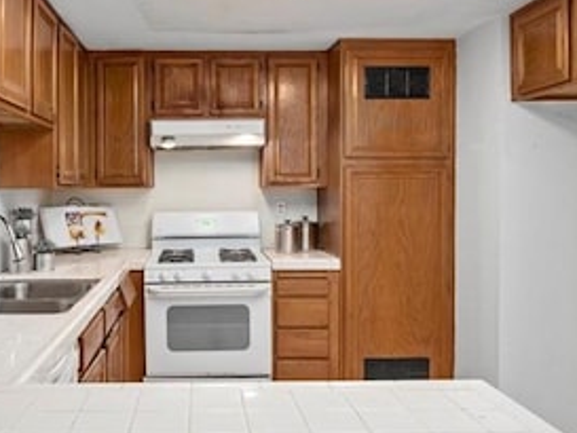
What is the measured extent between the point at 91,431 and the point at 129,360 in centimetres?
241

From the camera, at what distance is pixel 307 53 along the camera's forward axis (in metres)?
3.80

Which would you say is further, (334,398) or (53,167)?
(53,167)

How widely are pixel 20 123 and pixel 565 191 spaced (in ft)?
9.06

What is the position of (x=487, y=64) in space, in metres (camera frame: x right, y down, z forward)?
(1.04, -0.82, 3.33)

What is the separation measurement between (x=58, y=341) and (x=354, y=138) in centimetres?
238

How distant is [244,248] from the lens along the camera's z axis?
3.92 metres

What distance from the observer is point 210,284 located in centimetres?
335

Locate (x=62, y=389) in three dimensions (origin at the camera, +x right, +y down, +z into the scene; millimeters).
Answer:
(-496, 377, 1201)

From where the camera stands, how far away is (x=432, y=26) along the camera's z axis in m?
3.30

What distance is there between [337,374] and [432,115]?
65.6 inches

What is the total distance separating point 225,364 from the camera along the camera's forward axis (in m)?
3.38

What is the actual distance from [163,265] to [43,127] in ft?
3.51

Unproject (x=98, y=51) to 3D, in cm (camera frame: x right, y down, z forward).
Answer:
(-122, -105, 354)

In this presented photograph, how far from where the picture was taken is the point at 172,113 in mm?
3634

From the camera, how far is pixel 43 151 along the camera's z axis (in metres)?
2.83

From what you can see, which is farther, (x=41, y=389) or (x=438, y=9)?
(x=438, y=9)

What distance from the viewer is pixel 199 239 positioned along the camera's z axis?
12.8ft

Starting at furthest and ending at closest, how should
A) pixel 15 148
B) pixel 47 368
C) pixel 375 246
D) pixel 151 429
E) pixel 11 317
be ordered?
pixel 375 246
pixel 15 148
pixel 11 317
pixel 47 368
pixel 151 429

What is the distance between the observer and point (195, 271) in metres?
3.34

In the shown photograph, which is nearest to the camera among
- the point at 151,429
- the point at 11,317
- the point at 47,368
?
the point at 151,429

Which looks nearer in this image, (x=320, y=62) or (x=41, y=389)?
(x=41, y=389)

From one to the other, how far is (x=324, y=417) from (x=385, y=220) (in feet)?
8.42
